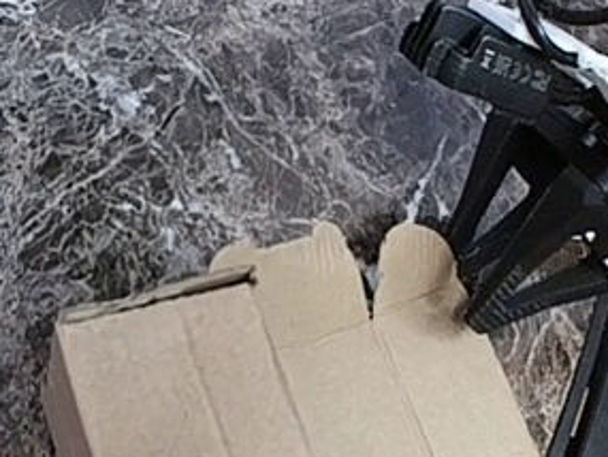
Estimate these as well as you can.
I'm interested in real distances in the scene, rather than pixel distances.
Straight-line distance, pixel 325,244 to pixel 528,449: thirteen centimetres.
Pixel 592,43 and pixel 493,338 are twenty-eight centimetres apart.
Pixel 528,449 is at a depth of thirty centimetres.
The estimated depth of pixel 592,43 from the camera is fifty centimetres.
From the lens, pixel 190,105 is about thirty-two centimetres away.
